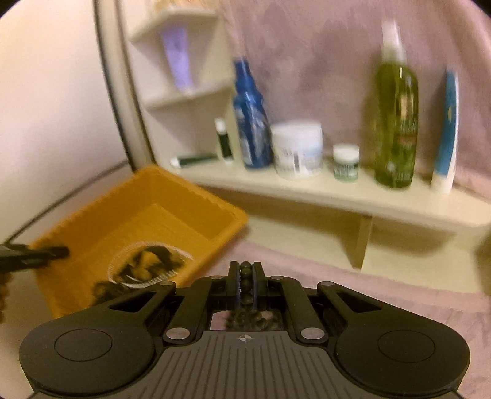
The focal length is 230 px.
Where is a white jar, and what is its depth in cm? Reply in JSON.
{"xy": [298, 147], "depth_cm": 24.5}
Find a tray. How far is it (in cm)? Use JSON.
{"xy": [172, 196], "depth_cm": 36.4}
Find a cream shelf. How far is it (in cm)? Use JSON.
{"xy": [338, 196], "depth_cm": 22.0}
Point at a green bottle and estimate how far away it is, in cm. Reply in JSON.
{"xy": [396, 123], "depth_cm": 17.3}
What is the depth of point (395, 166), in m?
0.195
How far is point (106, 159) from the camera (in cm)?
47.5
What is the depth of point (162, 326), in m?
0.067
